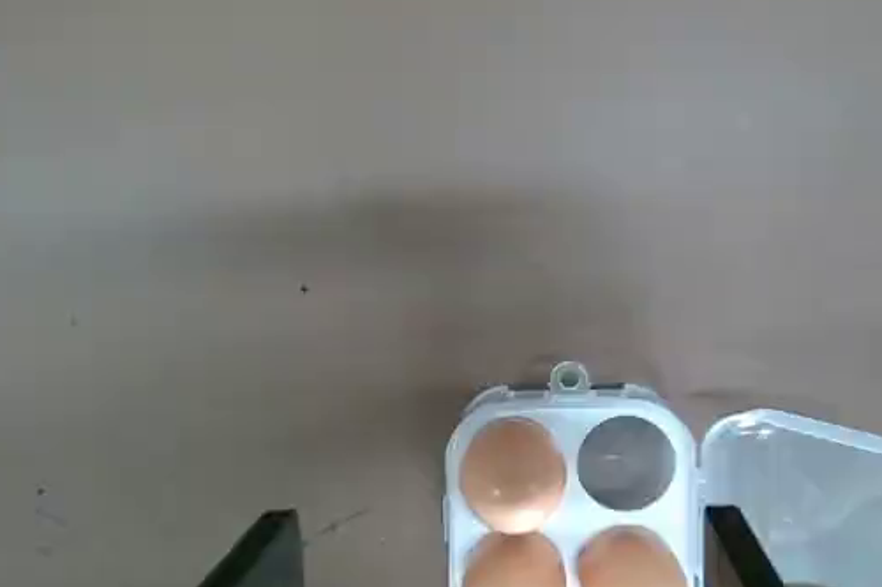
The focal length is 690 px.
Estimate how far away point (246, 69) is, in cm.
28.7
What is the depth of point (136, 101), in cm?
28.8
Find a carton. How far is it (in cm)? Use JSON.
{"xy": [572, 513], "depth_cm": 28.4}
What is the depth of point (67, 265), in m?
0.29
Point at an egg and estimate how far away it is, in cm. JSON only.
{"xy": [514, 475], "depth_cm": 25.9}
